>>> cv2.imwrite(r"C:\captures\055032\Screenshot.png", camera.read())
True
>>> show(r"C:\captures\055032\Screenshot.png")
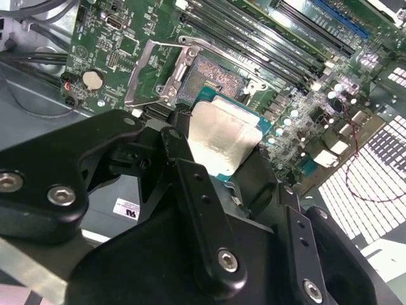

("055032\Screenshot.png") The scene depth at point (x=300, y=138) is twenty-nine centimetres.
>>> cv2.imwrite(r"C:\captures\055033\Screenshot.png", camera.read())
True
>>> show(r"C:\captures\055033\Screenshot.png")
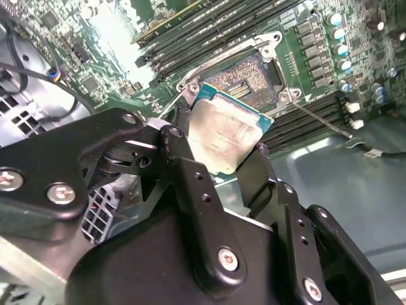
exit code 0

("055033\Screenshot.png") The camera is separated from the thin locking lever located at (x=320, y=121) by twenty-five centimetres.
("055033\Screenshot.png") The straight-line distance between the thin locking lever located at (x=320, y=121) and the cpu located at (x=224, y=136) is fifteen centimetres.
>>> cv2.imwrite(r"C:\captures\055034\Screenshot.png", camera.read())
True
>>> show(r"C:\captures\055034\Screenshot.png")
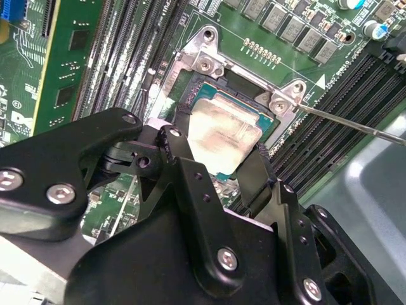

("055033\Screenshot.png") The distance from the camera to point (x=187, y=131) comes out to thirteen centimetres.
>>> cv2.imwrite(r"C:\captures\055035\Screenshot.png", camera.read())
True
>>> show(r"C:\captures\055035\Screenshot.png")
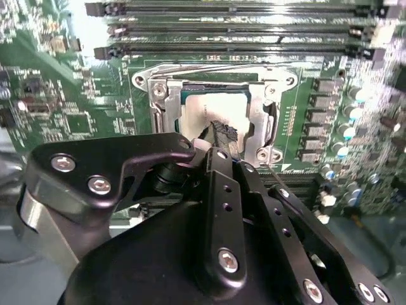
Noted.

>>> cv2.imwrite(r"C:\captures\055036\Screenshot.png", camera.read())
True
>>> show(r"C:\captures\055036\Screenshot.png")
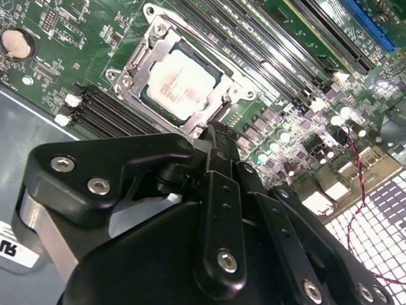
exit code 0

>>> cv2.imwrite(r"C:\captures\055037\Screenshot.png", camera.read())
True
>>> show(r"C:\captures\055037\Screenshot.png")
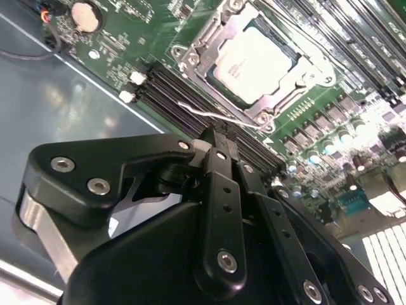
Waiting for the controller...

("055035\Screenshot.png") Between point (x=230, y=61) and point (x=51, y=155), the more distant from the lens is point (x=230, y=61).
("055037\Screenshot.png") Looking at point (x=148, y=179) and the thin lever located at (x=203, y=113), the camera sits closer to point (x=148, y=179).
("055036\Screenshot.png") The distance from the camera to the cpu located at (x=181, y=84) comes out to nineteen centimetres.
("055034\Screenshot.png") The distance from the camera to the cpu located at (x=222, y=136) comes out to fourteen centimetres.
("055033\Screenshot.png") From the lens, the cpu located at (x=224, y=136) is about fourteen centimetres away.
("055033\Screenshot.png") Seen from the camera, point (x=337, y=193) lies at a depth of twenty-one centimetres.
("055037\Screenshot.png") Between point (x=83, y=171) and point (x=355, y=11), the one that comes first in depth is point (x=83, y=171).
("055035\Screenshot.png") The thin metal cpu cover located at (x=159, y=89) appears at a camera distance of fifteen centimetres.
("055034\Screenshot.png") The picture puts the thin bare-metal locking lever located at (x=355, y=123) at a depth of ten centimetres.
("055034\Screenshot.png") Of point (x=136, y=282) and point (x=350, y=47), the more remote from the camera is point (x=350, y=47).
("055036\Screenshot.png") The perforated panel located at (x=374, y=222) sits eighteen centimetres from the camera.
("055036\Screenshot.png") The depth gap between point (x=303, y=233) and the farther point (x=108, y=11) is seven centimetres.
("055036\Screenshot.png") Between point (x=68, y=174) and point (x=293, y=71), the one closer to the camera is point (x=68, y=174).
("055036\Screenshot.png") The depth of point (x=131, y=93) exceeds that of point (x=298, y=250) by twelve centimetres.
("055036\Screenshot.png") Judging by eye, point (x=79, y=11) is seventeen centimetres from the camera.
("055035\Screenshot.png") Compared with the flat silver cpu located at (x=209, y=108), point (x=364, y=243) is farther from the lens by four centimetres.
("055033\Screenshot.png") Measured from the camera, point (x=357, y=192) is twenty-one centimetres away.
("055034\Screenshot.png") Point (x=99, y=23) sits twelve centimetres from the camera.
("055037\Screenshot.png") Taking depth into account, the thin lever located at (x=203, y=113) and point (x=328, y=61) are ten centimetres apart.
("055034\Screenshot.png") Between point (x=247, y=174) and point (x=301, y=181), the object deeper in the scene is point (x=301, y=181).
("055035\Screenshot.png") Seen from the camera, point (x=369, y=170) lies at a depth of twenty centimetres.
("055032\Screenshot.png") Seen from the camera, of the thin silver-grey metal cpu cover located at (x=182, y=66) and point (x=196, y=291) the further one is the thin silver-grey metal cpu cover located at (x=182, y=66).
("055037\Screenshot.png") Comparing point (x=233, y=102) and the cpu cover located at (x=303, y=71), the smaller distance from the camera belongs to the cpu cover located at (x=303, y=71).
